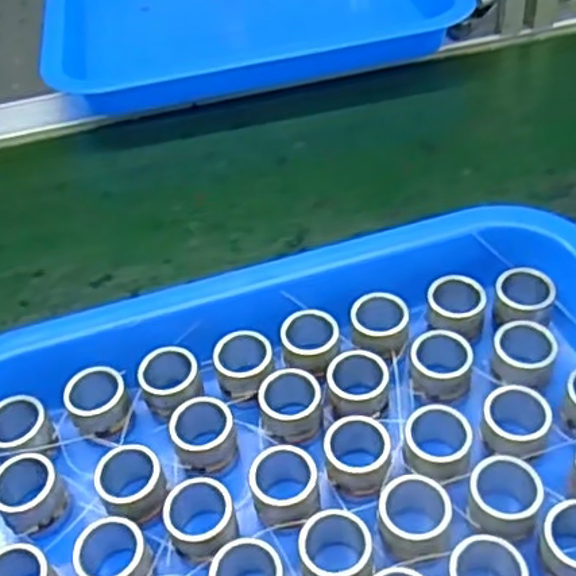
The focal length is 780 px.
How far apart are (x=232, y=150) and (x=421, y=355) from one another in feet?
0.744

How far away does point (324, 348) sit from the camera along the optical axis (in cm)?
33.5

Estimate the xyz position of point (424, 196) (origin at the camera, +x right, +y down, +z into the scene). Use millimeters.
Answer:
(77, -52, 440)

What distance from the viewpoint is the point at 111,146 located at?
0.514 m

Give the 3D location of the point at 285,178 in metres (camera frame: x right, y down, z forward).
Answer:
(-0.002, -0.066, 0.465)

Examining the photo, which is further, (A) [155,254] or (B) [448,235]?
(A) [155,254]

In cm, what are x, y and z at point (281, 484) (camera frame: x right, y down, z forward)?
(-0.3, 7.7, 30.6)

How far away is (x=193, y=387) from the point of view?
32.9 cm

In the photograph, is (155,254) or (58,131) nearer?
(155,254)

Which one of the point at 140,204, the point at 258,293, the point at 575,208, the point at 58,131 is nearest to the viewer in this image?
the point at 258,293

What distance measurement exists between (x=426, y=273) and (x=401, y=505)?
0.104 metres

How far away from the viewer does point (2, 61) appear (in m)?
0.582

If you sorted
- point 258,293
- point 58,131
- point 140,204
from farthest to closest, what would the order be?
point 58,131, point 140,204, point 258,293

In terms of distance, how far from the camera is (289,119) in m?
0.522

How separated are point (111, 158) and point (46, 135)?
55 millimetres

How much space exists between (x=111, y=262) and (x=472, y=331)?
0.204m

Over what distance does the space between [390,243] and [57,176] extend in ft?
0.806

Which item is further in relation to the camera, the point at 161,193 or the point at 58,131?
the point at 58,131

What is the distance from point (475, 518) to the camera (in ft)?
0.936

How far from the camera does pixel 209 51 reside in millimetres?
596

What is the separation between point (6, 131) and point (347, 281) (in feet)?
0.995

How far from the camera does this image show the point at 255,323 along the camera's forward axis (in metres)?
0.344

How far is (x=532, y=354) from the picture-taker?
12.75 inches
